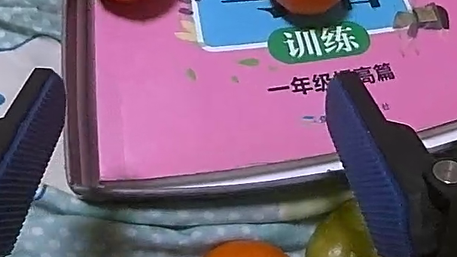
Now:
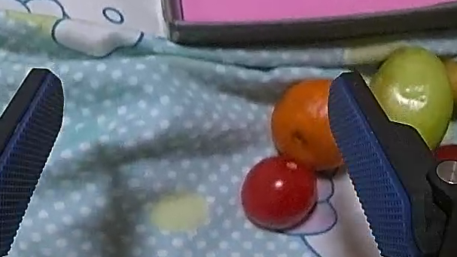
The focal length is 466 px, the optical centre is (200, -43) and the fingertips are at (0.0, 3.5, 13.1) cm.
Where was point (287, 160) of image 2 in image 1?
out of view
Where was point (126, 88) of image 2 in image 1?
[24, 251]
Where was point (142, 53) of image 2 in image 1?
[43, 211]
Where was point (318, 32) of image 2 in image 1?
[250, 185]
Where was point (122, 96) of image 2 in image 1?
out of view
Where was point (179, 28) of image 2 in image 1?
[81, 191]
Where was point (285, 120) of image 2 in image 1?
out of view
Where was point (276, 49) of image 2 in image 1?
[198, 208]
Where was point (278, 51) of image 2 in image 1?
[200, 210]
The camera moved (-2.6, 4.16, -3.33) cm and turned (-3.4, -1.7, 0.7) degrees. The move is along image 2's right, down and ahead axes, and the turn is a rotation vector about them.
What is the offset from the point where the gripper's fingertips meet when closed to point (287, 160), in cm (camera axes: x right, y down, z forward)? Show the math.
In image 1: out of view, so can't triangulate
Depth ≈ 16.1 cm
Right of the camera ≈ 3.3 cm
Down from the camera ≈ 7.6 cm
Offset = (right, down, depth) − fingertips = (3.3, 7.6, 16.1) − (0.0, 3.5, 13.1) = (3.3, 4.1, 3.0) cm
Between the fingers? no
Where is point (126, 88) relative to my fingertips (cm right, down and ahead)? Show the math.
In image 1: (24, 251)
Lens distortion: too large to triangulate
Depth ≈ 16.3 cm
Right of the camera ≈ -2.7 cm
Down from the camera ≈ 4.8 cm
Offset = (right, down, depth) − fingertips = (-2.7, 4.8, 16.3) − (0.0, 3.5, 13.1) = (-2.7, 1.3, 3.2) cm
Between the fingers? no
